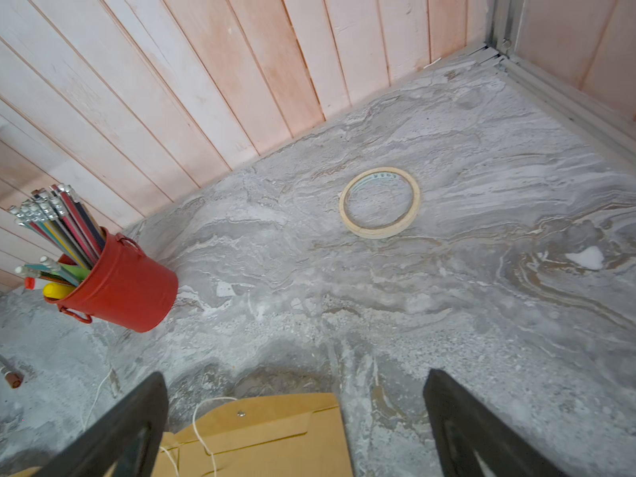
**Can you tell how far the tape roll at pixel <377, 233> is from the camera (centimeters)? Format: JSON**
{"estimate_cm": 30.9}

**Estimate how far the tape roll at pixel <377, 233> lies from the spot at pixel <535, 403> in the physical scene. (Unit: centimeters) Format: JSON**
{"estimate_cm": 17.9}

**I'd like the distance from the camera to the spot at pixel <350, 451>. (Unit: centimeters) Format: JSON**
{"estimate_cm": 22.0}

